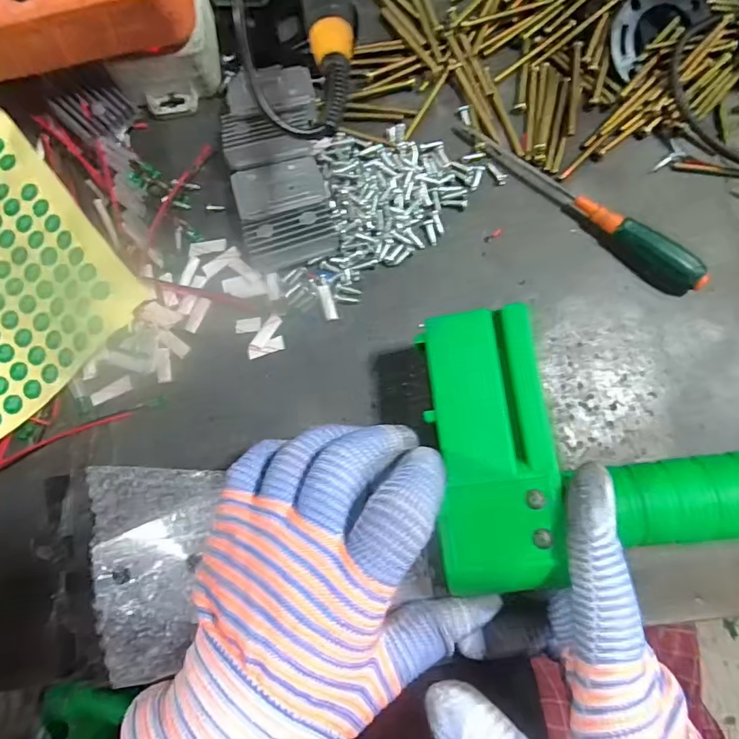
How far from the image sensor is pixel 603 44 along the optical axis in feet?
0.936

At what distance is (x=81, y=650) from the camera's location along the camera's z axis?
0.792 ft

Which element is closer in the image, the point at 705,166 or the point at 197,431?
the point at 197,431

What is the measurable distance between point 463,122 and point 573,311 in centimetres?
12.3

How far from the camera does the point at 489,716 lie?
0.605 ft

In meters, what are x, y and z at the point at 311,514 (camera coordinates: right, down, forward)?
(-0.021, 0.053, 0.187)

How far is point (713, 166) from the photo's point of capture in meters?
0.280

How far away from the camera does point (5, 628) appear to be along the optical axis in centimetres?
24.8

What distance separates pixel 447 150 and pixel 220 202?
12.9 cm

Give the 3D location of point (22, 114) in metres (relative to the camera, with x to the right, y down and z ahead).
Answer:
(-0.192, -0.141, 0.281)

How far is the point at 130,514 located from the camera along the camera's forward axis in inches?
9.48

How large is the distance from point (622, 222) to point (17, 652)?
0.369m

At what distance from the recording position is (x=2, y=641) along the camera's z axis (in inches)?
9.77

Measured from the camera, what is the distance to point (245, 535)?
0.636 ft

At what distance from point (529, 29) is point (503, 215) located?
0.113m

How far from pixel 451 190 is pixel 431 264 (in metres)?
0.043

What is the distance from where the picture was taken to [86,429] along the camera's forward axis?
25.9cm

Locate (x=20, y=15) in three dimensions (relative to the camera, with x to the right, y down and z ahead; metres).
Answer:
(-0.158, -0.159, 0.230)

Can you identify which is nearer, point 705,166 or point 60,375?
point 60,375

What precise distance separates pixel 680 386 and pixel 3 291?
349mm
